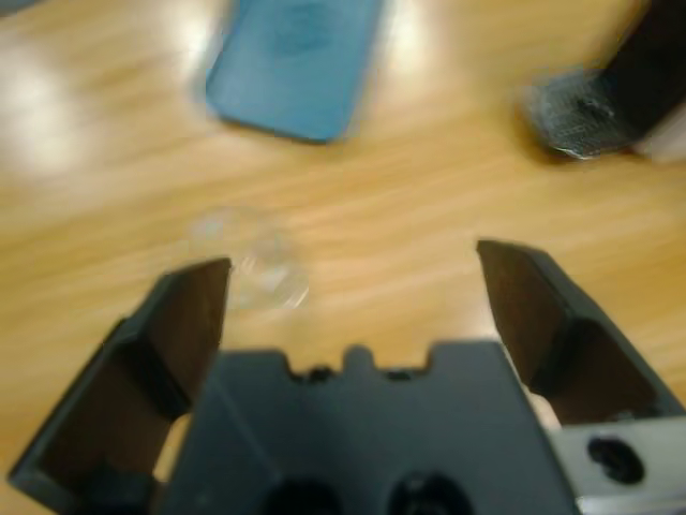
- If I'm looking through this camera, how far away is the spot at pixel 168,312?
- ~8.4 cm.
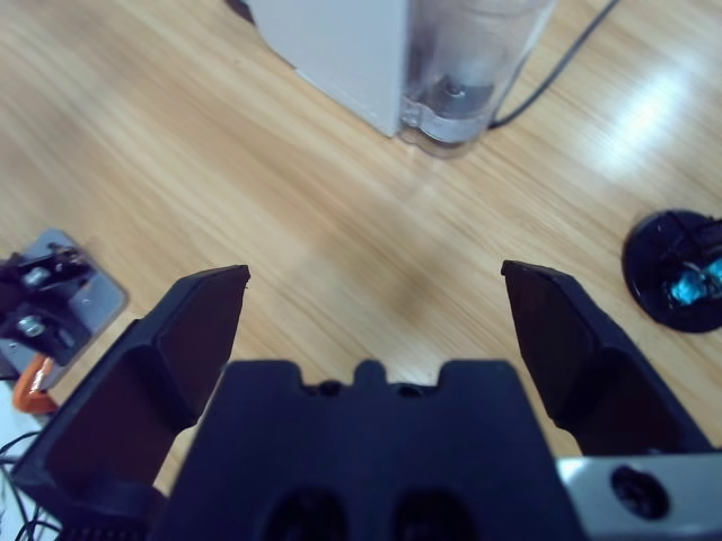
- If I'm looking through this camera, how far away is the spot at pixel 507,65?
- ~22.2 cm.
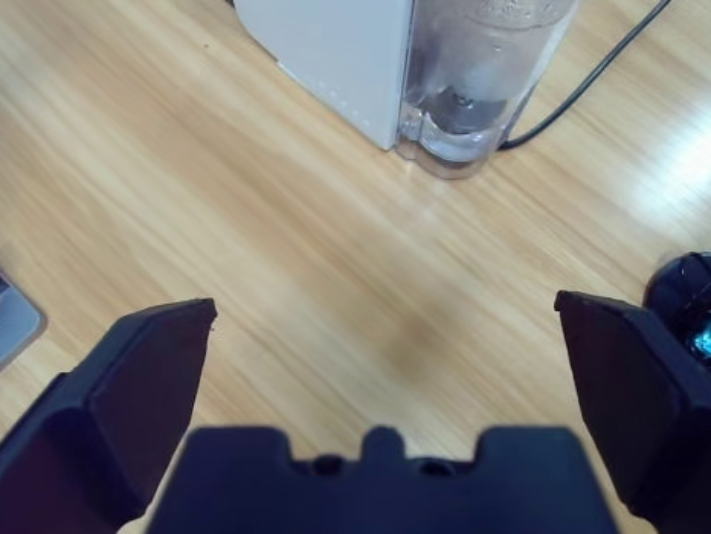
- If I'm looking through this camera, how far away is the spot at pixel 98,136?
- ~39.0 cm.
